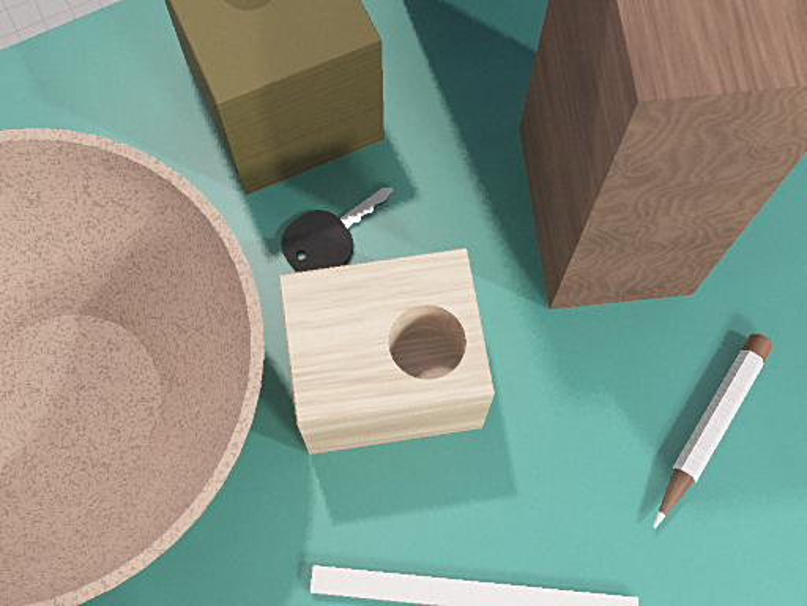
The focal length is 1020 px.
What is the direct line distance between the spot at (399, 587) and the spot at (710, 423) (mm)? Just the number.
131
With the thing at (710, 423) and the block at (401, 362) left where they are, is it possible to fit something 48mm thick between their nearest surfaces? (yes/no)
yes
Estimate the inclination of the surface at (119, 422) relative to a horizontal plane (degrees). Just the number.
0
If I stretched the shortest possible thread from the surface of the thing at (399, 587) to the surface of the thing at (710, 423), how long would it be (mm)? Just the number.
26
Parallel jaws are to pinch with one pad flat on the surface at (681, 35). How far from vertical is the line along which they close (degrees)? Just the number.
0
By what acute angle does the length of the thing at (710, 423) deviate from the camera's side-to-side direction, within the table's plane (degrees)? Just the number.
56
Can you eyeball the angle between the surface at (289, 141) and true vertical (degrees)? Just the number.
0
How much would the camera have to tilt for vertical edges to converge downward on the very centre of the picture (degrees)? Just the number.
19
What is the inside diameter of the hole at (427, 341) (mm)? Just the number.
27
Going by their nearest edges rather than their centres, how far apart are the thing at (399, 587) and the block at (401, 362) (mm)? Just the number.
42
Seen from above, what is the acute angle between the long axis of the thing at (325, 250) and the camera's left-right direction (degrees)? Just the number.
39
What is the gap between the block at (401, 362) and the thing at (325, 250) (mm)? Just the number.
17
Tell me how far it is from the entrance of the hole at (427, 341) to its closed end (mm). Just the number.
31
